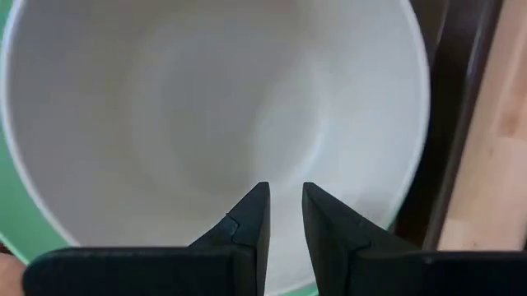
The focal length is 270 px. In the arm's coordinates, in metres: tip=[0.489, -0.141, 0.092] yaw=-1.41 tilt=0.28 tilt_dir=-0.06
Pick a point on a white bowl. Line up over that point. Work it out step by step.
White bowl: at (179, 99)
Where the gripper would land: (274, 171)
Gap right in the image: about -0.059 m
Gap up in the image: about 0.047 m
Image right, in the arm's axes = (cos(yaw), sin(yaw)) = (cos(-1.41), sin(-1.41)) = (0.160, -0.987)
Image up, in the arm's axes = (-sin(yaw), cos(yaw)) = (0.987, 0.160)
Move = gap right * image right + gap up * image up = -0.059 * (0.160, -0.987) + 0.047 * (0.987, 0.160) = (0.037, 0.066) m
Goal = tip + move = (0.489, -0.141) + (0.037, 0.066) = (0.526, -0.075) m
Distance to move = sqrt(0.037^2 + 0.066^2) = 0.076 m
Lined up before the move (within 0.02 m)? 0.076 >= 0.02, so no
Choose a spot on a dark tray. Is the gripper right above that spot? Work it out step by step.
Dark tray: at (458, 21)
Where the gripper would land: (274, 171)
Gap right in the image: about 0.124 m
Gap up in the image: about 0.100 m
Image right, in the arm's axes = (cos(yaw), sin(yaw)) = (cos(-1.41), sin(-1.41)) = (0.160, -0.987)
Image up, in the arm's axes = (-sin(yaw), cos(yaw)) = (0.987, 0.160)
Move = gap right * image right + gap up * image up = 0.124 * (0.160, -0.987) + 0.100 * (0.987, 0.160) = (0.119, -0.106) m
Goal = tip + move = (0.489, -0.141) + (0.119, -0.106) = (0.608, -0.247) m
Distance to move = sqrt(0.119^2 + (-0.106)^2) = 0.159 m
Lined up (within 0.02 m)? 0.159 >= 0.02, so no
